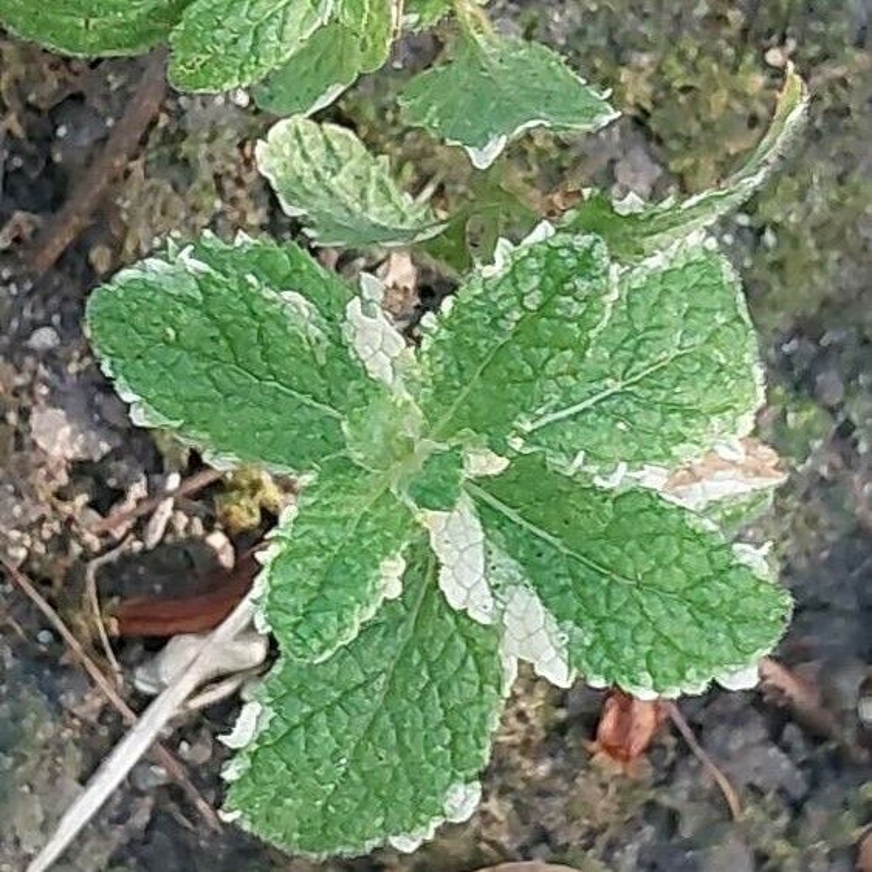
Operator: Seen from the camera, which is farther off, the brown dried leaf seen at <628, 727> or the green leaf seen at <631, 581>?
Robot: The brown dried leaf
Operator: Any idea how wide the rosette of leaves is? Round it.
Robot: Approx. 3 inches
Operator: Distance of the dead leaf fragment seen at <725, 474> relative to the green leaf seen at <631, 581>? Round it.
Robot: Approx. 2 inches
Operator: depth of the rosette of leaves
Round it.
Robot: Approx. 9 inches
